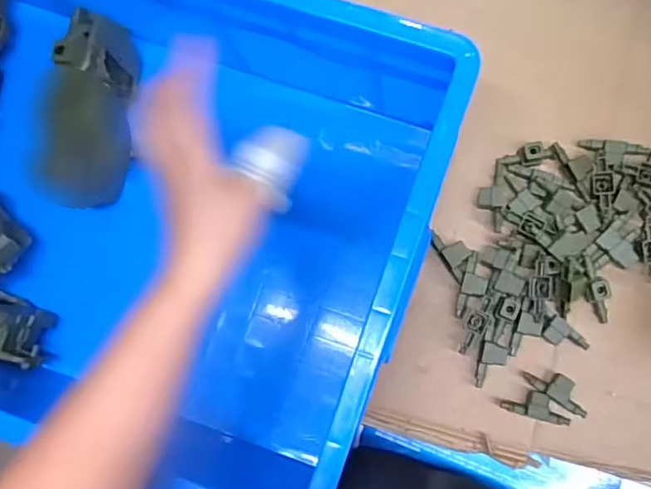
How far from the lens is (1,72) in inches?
25.23

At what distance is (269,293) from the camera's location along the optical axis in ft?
1.821

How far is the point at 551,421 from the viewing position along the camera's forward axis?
48.1 centimetres

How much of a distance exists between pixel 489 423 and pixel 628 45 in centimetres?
42.0

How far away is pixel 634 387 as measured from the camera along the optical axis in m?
0.484

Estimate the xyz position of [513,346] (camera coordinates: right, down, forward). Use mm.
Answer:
(186, 101, 503)

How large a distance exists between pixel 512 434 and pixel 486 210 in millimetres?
226

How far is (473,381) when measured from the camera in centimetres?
50.5

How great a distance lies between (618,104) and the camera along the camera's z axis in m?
0.542

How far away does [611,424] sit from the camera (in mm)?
478

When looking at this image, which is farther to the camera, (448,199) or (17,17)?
(17,17)

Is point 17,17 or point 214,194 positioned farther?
point 17,17

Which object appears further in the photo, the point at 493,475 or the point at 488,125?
the point at 488,125

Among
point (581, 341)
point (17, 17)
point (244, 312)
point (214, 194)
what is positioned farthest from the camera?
point (17, 17)

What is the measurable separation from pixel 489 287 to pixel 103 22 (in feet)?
1.442

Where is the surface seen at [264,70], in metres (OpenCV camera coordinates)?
(-0.055, -0.167, 0.550)

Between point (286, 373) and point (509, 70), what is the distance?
39.4cm

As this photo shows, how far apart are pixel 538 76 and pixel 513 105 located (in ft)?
0.139

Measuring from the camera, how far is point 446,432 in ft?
1.643

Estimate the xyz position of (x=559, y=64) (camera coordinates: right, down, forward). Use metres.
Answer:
(0.251, -0.191, 0.562)

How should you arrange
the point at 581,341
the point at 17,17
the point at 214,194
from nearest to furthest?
1. the point at 214,194
2. the point at 581,341
3. the point at 17,17

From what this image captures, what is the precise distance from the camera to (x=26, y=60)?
0.659m

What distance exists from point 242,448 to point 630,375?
1.274 ft
